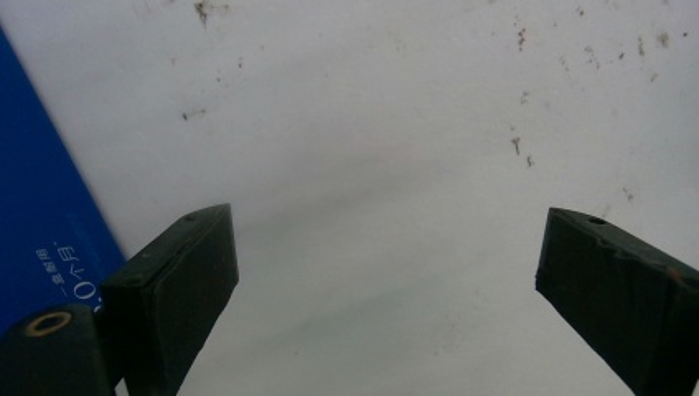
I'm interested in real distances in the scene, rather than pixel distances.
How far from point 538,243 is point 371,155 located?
0.295 ft

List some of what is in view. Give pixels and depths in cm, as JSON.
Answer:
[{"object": "blue box", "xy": [40, 223], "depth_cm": 12.4}]

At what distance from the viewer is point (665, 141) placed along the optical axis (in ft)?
0.536

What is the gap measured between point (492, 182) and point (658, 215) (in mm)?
85

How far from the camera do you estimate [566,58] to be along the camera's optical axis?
0.155 metres

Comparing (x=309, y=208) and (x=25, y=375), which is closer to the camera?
(x=25, y=375)

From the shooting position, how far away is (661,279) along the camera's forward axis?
0.197 ft

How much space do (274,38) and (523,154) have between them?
0.392 feet

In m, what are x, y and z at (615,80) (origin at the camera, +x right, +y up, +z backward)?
(0.118, 0.052, -0.157)

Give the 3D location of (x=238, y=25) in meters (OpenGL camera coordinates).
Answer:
(-0.046, 0.071, -0.146)

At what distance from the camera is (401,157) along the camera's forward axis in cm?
15.9

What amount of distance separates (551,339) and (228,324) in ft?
0.524

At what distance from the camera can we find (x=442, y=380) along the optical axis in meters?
0.180

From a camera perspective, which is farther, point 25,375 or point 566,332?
point 566,332

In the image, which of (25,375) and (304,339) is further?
(304,339)

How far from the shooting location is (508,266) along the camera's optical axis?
0.560ft

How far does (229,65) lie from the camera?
0.487ft

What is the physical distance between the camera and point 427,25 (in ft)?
0.490
